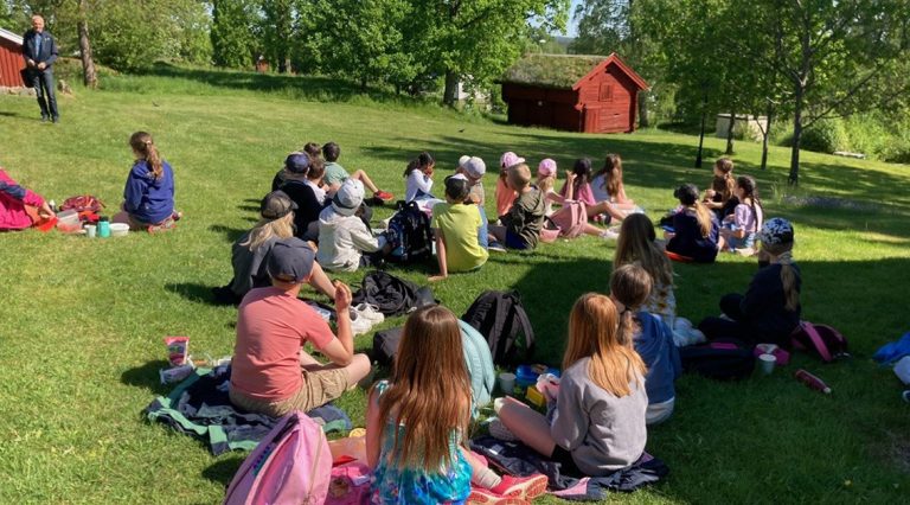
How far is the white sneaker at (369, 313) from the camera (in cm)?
690.6
